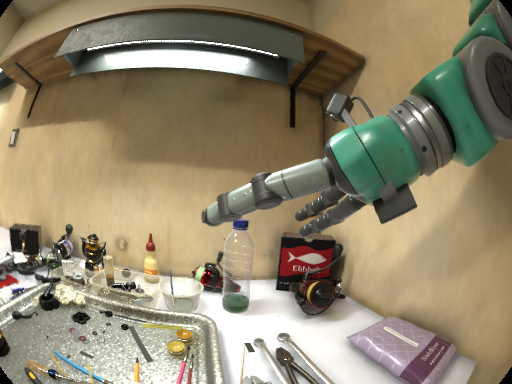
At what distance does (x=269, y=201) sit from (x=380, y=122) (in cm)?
9.3

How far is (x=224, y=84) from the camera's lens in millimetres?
542

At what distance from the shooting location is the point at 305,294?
339 millimetres

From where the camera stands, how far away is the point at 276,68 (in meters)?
0.430

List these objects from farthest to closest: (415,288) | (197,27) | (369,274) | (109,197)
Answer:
(109,197) > (369,274) > (197,27) > (415,288)

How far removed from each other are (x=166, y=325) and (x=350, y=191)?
0.356m

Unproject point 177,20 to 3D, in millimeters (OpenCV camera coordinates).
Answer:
(-178, -389, 269)

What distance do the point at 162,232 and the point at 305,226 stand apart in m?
0.416

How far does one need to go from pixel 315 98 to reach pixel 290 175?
0.647 m

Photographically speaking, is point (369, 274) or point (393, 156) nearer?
point (393, 156)

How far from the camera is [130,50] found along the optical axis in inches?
12.92

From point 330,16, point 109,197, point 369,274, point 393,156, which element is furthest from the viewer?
point 330,16

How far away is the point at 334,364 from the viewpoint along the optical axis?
0.585ft

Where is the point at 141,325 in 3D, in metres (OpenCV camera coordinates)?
(-0.203, 0.236, 0.226)

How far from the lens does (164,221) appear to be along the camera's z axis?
48.2 cm

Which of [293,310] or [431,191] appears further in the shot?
[293,310]

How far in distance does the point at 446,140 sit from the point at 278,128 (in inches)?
21.34

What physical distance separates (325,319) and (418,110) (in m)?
0.404

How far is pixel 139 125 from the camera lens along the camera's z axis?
18.50 inches

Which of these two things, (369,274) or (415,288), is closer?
(415,288)

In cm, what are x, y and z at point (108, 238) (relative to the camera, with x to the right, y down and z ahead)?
(-44.8, 14.1, 43.1)

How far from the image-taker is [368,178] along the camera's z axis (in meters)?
0.099

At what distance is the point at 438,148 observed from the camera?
7.7 cm
